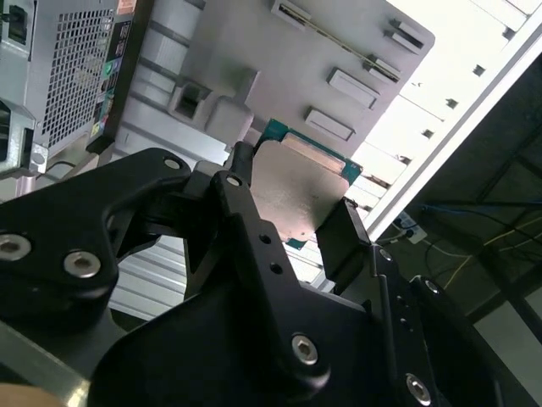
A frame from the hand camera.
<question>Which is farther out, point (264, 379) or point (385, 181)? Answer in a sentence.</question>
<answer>Seen from the camera, of point (264, 379) and point (385, 181) the further one is point (385, 181).</answer>
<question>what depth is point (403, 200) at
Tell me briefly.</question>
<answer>Point (403, 200) appears at a camera distance of 17.3 inches.</answer>
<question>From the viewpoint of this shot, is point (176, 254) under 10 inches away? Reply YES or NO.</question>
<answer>NO</answer>
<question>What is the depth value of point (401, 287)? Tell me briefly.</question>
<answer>The camera sees point (401, 287) at a depth of 3.9 inches.</answer>
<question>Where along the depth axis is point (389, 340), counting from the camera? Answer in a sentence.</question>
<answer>From the look of it, point (389, 340) is 3.0 inches from the camera.</answer>
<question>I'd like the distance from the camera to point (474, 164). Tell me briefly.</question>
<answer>Point (474, 164) has a depth from the camera of 49.9 inches.</answer>
